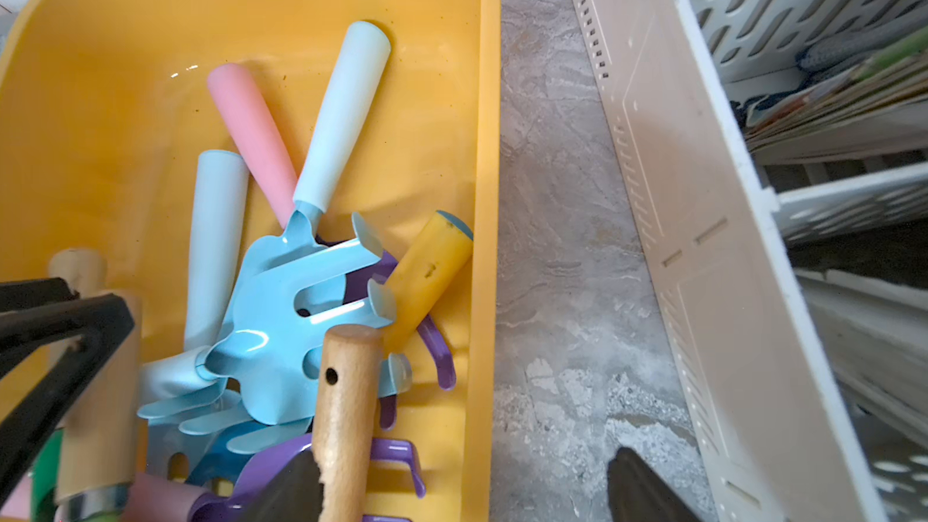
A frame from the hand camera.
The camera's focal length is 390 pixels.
### Suppose the image is mirrored across its vertical midline. Is the pink handle at pixel <234, 91> then left or right of centre?
Right.

### Which wording, farther from or closer to, turns 'the wooden handle at pixel <351, 343> is ___ the lens than the pink handle at pixel <234, 91>' into an incorrect statement?
Farther from.

### In the camera's view, would moving the gripper a little to the left bring it sideways nearer to the pink handle at pixel <234, 91>?
Yes.

